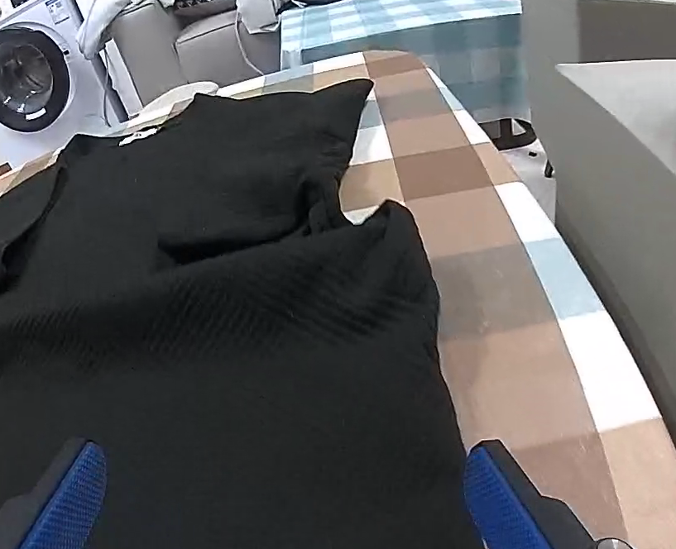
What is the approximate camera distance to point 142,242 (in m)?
0.38

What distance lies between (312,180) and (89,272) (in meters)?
0.18

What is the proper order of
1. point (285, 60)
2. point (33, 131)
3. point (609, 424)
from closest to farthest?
point (609, 424)
point (285, 60)
point (33, 131)

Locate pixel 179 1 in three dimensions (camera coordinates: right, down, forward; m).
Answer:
(-0.589, -1.091, 1.729)

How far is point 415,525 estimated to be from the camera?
0.19 meters

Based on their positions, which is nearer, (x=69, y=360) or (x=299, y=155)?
(x=69, y=360)

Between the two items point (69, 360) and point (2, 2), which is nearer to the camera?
point (69, 360)

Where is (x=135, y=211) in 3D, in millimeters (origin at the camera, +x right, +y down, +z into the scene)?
(-179, -59, 427)

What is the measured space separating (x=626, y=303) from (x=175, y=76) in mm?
1825

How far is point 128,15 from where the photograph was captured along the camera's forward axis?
5.126ft

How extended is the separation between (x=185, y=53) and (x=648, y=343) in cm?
183.5

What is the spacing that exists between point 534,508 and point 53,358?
315 millimetres

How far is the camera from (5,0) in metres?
1.63

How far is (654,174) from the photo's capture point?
0.26m

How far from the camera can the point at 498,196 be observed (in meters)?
0.34

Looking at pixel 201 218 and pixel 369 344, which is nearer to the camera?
pixel 369 344

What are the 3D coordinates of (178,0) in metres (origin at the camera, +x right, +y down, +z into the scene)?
(-0.591, -1.093, 1.724)

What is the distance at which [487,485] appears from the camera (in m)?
0.10

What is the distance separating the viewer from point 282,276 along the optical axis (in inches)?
11.13

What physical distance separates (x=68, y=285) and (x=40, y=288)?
0.04 meters

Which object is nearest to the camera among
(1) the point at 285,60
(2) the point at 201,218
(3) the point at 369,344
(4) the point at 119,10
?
(3) the point at 369,344

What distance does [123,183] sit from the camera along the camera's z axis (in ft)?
1.59

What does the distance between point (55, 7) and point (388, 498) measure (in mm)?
2287
